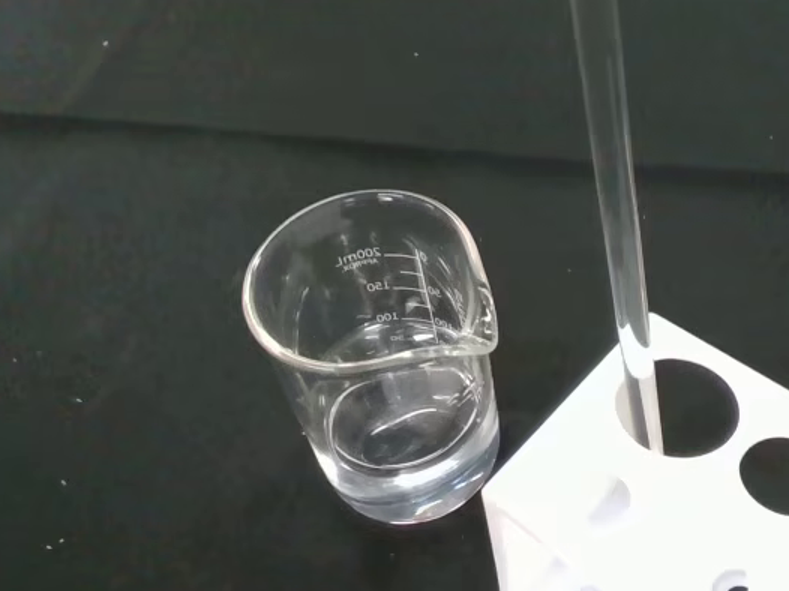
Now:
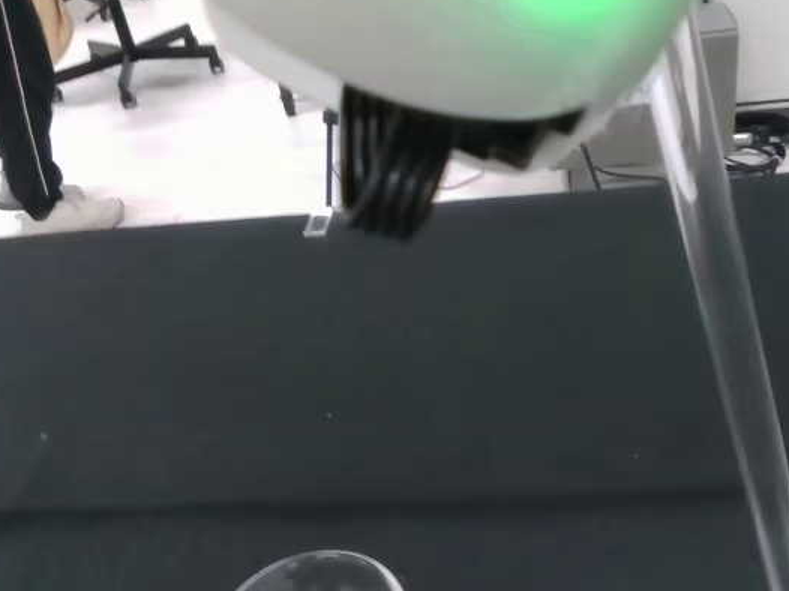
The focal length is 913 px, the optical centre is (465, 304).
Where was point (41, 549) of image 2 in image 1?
[99, 159]
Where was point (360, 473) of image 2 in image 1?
[445, 119]
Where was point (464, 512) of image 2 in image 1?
[557, 174]
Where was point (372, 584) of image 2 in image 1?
[440, 234]
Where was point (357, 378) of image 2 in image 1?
[452, 10]
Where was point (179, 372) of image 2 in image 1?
out of view
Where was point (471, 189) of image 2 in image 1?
out of view
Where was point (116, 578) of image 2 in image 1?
[175, 198]
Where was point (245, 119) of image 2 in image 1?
out of view
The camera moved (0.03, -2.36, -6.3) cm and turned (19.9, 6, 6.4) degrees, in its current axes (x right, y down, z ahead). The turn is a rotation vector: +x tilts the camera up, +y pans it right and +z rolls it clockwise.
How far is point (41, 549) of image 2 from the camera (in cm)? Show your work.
Match in image 1: (99, 159)
Lens distortion: small
Corrected for the turn = (99, 159) rotated by (-19.9, -6, -6.4) degrees = (-21, 530)
Disparity in x = -21 - 41 = -62 px
Pixels from centre = -21 - 465 = -486 px
Depth = (focal length * move right - pixels from centre * move ahead) / disparity = (913 * 0.03 - (-486) * (-6.3)) / (-62) = (27.39 - 3061.8) / (-62) = -3034.41 / (-62) = 48.9 cm
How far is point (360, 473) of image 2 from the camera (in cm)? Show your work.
Match in image 1: (445, 119)
Lens distortion: small
Corrected for the turn = (445, 119) rotated by (-19.9, -6, -6.4) degrees = (346, 448)
Disparity in y = 448 - 473 = -25 px
Pixels from centre = 448 - 304 = 144 px
Depth = (focal length * move down - pixels from centre * move ahead) / disparity = (913 * (-2.36) - 144 * (-6.3)) / (-25) = (-2154.68 - (-907.2)) / (-25) = -1247.48 / (-25) = 49.9 cm
